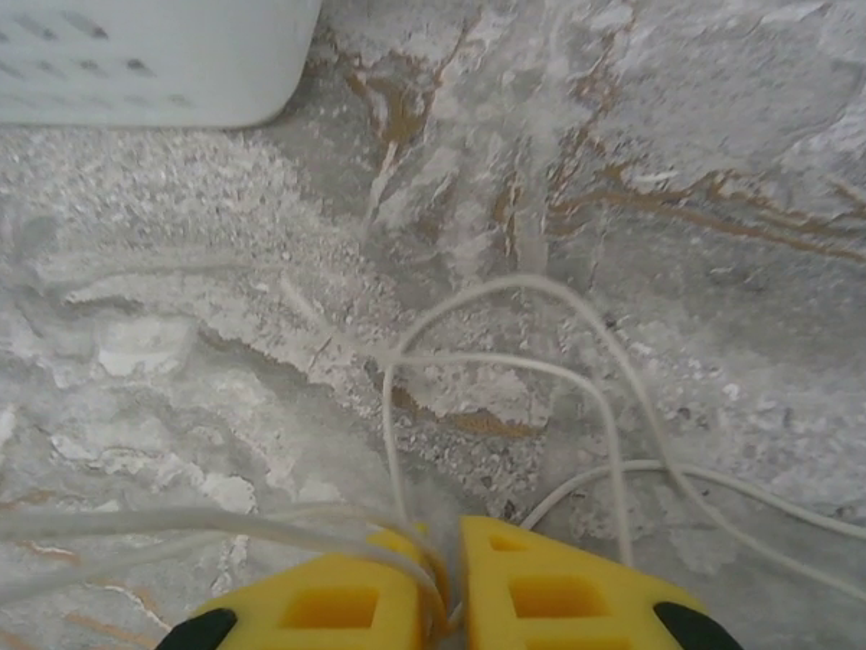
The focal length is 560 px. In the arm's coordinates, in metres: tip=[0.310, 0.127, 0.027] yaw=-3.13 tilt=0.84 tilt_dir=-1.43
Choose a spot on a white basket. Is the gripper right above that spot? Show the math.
White basket: at (65, 55)
Where the gripper would land: (454, 548)
Error right in the picture: about -0.068 m
Error up in the picture: about 0.091 m
Picture right, in the arm's axes = (cos(yaw), sin(yaw)) = (cos(-3.13), sin(-3.13)) = (-1.000, -0.012)
Picture up, in the arm's axes = (-sin(yaw), cos(yaw)) = (0.012, -1.000)
Move = error right * picture right + error up * picture up = -0.068 * (-1.000, -0.012) + 0.091 * (0.012, -1.000) = (0.069, -0.090) m
Target = tip + move = (0.310, 0.127) + (0.069, -0.090) = (0.379, 0.037) m
Length of the move = sqrt(0.069^2 + (-0.090)^2) = 0.113 m
Lined up (within 0.02 m)? 0.113 >= 0.02, so no
